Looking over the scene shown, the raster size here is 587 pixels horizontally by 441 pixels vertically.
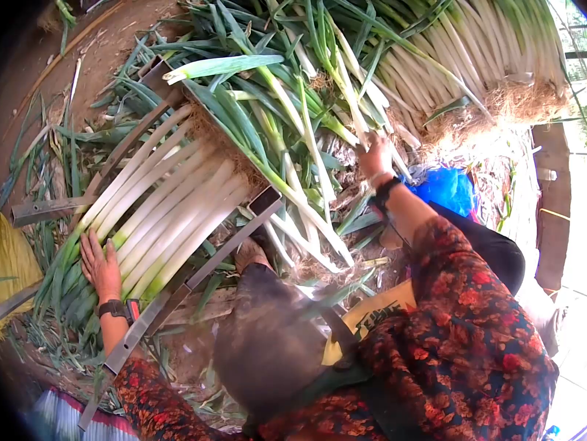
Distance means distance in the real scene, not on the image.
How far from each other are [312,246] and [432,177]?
18.14 inches

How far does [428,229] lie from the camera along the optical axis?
1.030ft

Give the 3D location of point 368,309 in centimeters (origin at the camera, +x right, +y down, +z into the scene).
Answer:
(15.2, 18.2, 41.7)

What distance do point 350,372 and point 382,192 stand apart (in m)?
0.339

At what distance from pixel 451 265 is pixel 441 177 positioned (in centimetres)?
53.0

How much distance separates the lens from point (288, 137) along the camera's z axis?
22.13 inches

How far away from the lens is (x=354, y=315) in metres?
0.398

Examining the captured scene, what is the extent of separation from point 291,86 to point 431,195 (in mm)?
519

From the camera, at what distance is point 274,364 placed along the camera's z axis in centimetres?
19.0

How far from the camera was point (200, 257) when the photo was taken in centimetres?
57.7

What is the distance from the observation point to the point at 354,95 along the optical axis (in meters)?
0.514

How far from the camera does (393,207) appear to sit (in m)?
0.408

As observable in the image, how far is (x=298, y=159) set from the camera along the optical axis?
585 mm

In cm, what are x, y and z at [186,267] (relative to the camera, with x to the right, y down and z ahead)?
(-30.0, 12.8, 57.3)

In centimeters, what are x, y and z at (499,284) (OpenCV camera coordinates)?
(22.6, 7.0, 16.3)

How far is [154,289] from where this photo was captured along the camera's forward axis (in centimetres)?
38.3

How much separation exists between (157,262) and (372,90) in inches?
26.17
